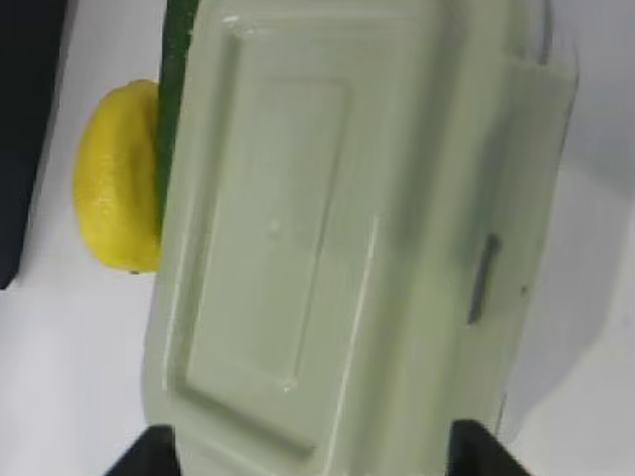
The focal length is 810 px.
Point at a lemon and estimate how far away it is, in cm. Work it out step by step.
Pixel: (114, 192)
Opposite edges: (115, 90), (117, 268)
Size in pixels = sqrt((117 - 115)**2 + (268 - 90)**2) = 178 px
Real size ~ 6.5 cm
Depth = focal length * real size / size in pixels = 810 * 6.5 / 178 = 29.6 cm
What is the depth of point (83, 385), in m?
0.361
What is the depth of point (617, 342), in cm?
18.8
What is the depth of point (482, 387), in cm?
17.6
